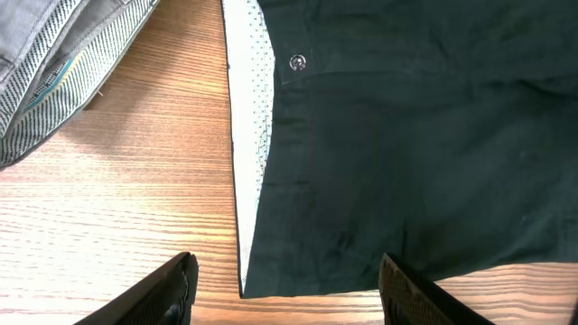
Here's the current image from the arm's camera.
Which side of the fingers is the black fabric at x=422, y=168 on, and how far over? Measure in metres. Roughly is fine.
The horizontal offset in the image from the tool tip to the black fabric at x=422, y=168 is 0.14 metres to the right.

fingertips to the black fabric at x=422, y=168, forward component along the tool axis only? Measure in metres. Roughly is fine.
Looking down the gripper's axis, the fingertips are behind the black fabric at x=422, y=168 by 0.22 metres.

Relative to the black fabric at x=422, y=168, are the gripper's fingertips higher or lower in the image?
The gripper's fingertips are lower in the image.

